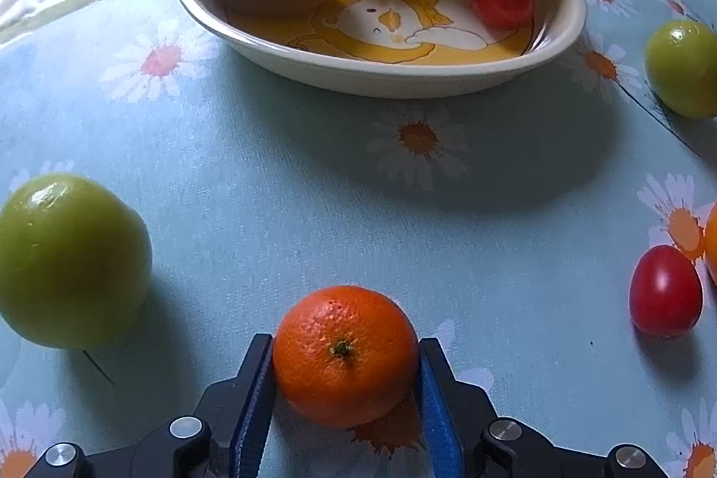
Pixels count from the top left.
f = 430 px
To put the cherry tomato at (665, 292) on the opposite side of the tangerine at (344, 348) in the camera's view, should it be moved right or left? Return JSON.
Answer: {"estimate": "left"}
If the tangerine at (344, 348) and the cherry tomato at (665, 292) were accidentally swapped, on which side of the tangerine at (344, 348) would the cherry tomato at (665, 292) then be, left or right? Return JSON.
Answer: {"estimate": "left"}
